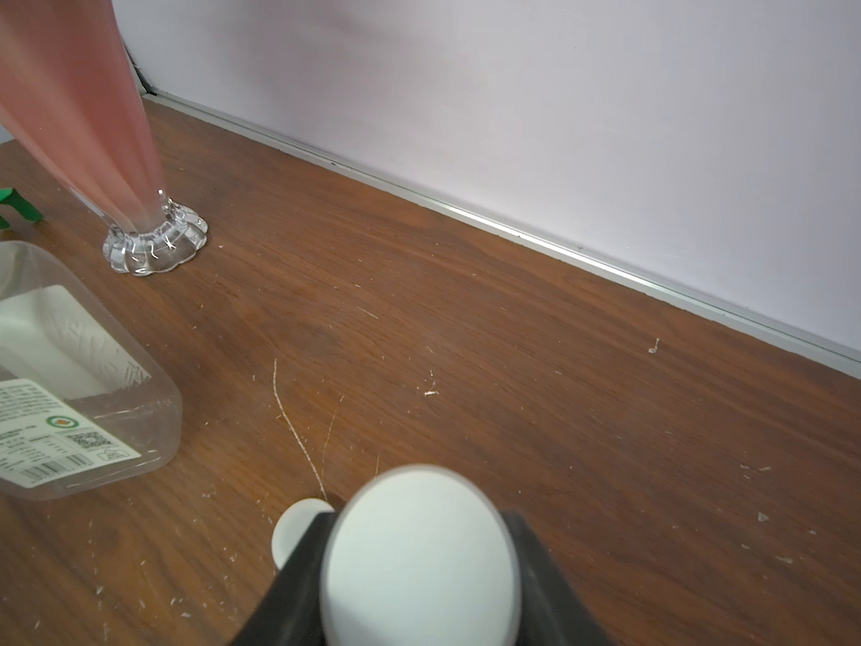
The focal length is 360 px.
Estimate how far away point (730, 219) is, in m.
0.281
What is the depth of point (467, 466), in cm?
25.0
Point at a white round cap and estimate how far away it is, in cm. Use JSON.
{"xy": [418, 575], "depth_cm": 6.9}
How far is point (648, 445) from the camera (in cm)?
26.4
